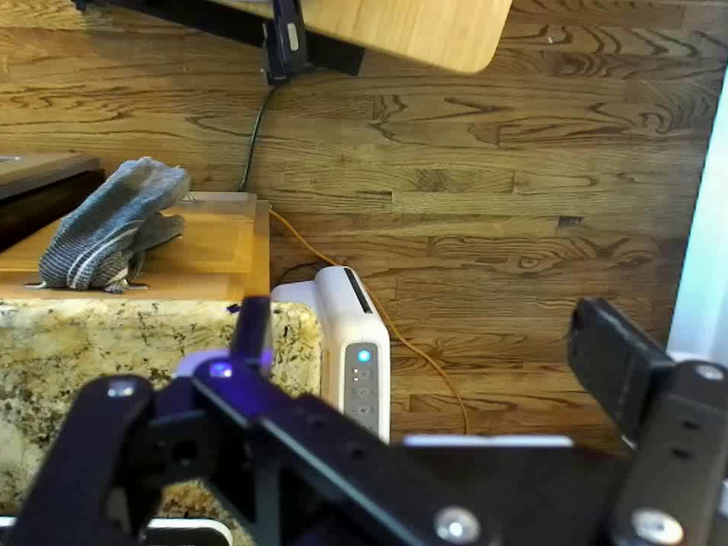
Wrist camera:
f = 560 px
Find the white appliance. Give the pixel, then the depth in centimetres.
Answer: x=355, y=318, 107 cm
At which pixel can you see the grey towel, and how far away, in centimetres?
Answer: x=120, y=221, 61 cm
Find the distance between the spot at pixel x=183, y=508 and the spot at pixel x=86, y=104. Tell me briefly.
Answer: Straight line: 112 cm.
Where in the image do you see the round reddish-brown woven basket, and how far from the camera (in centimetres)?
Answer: I'd need a view that shows the round reddish-brown woven basket, and this one doesn't.
